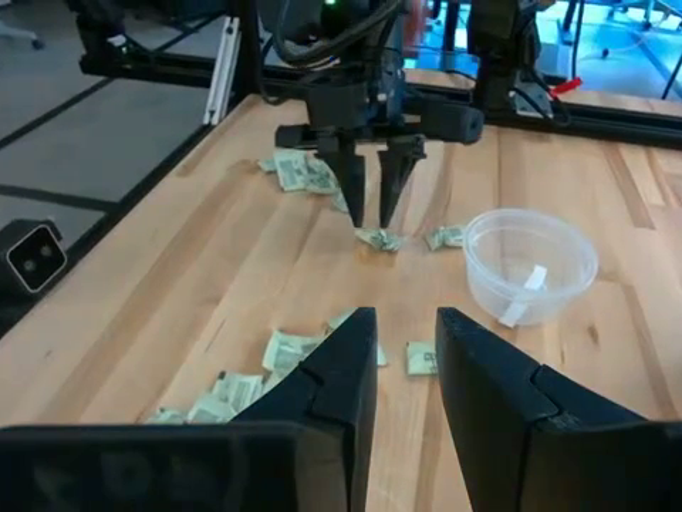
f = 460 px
Depth-wise, the spot at (328, 403) or the spot at (293, 253): which comes first?
Answer:
spot at (328, 403)
Kindly provide the distance between the spot at (175, 361) and the spot at (543, 357). Use meters. No need to be exact. Number only.
Answer:
0.27
I want to know how far the spot at (16, 303) is from the spot at (328, 403). Use meters. No need to be exact. Number only.
Answer:
0.41
